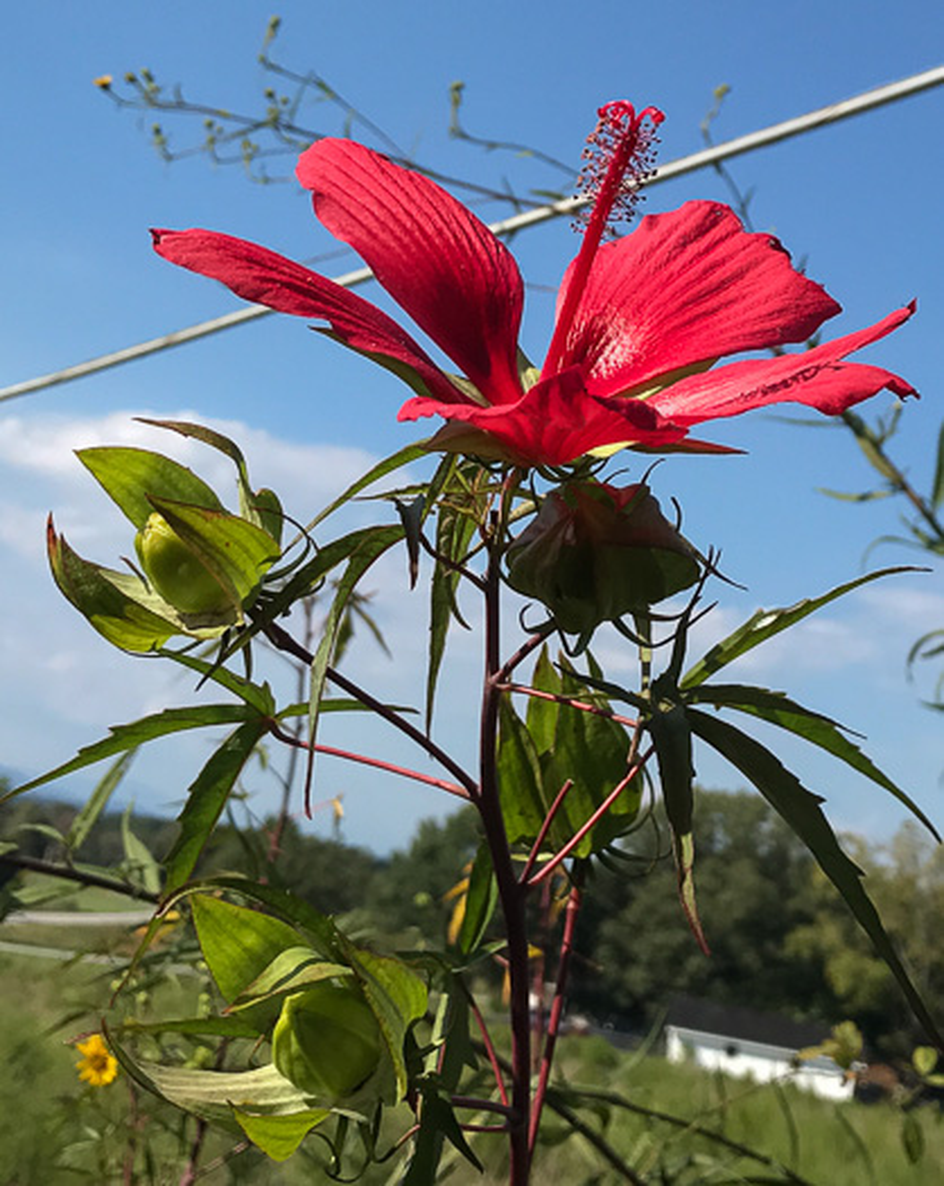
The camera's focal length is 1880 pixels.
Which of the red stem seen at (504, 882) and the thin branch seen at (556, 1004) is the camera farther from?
the thin branch
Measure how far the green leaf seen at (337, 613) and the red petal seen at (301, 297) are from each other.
roughly 2.4 inches
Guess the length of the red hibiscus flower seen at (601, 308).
roughly 6.4 inches
